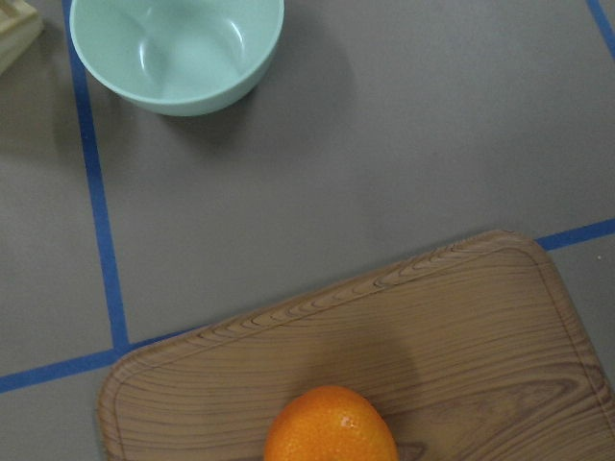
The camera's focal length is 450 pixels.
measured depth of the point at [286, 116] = 29.4 centimetres
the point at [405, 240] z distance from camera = 27.6 centimetres
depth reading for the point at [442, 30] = 30.9 centimetres
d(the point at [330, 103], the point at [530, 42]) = 14.8 centimetres
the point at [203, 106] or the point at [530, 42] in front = the point at [203, 106]
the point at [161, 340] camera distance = 25.7 centimetres
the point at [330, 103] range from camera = 29.6 centimetres
